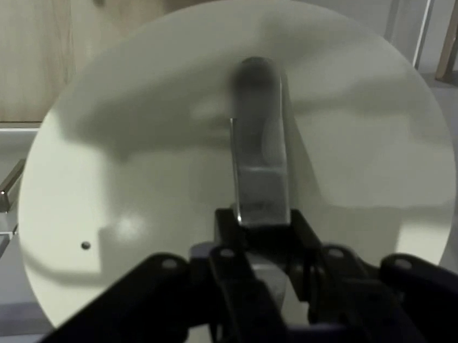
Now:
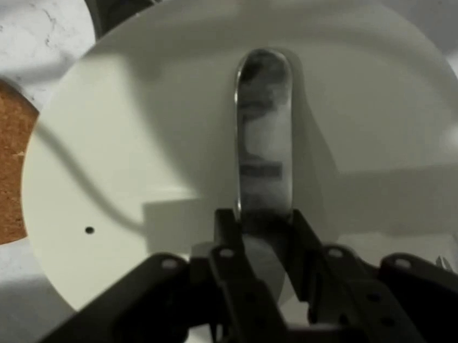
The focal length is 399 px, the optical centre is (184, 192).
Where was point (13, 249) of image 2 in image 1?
out of view
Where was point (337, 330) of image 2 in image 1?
on the gripper
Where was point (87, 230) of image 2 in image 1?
moved
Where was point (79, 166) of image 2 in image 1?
out of view
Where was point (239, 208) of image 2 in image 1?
moved
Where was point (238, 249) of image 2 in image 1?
on the gripper
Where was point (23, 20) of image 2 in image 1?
out of view
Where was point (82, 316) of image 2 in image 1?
on the gripper
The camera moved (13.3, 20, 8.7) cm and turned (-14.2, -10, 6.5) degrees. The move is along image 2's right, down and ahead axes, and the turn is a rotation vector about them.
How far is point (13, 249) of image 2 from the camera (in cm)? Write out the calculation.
In image 1: out of view, so can't triangulate
Estimated depth ≈ 38.4 cm
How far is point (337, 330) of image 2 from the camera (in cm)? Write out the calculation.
In image 1: it moves with the camera, so can't triangulate
Estimated depth ≈ 9.5 cm
